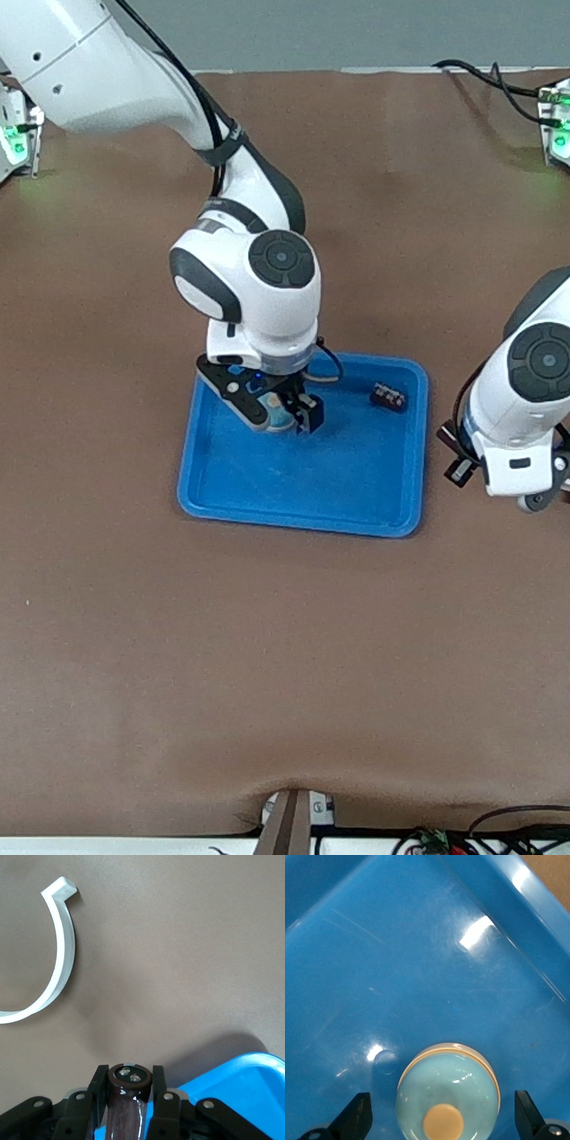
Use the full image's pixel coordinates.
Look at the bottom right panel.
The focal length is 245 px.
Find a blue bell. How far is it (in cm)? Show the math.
Location: (448, 1105)
Opposite edges: (396, 1100), (500, 1100)
Size in the image = 500 - 396 = 104 px
Real size ≈ 6.1 cm
Distance from the camera = focal length * real size / size in the image = 245 * 6.1 / 104 = 14.4 cm
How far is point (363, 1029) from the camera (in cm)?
16.1
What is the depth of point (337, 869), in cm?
15.0
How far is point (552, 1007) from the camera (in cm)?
15.9
